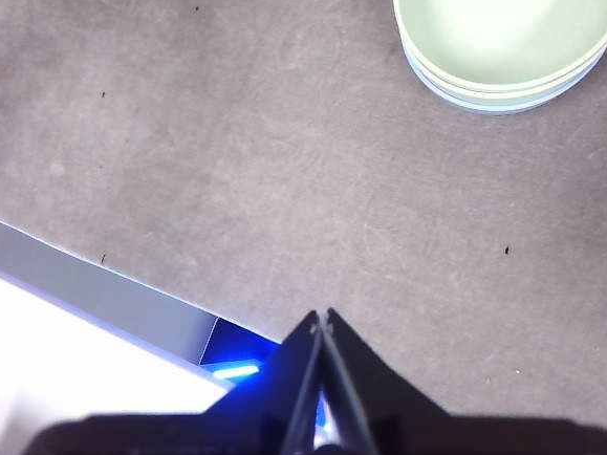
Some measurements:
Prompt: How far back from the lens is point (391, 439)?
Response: 6.3 centimeters

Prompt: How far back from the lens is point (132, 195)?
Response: 44.3 centimeters

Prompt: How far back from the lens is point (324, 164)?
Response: 39.2 centimeters

